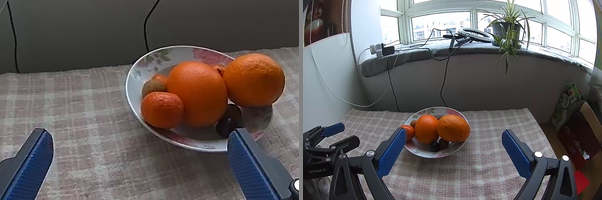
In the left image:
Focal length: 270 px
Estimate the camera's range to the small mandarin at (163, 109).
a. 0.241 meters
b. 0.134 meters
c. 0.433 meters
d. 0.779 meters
a
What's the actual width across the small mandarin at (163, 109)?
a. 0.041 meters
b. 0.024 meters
a
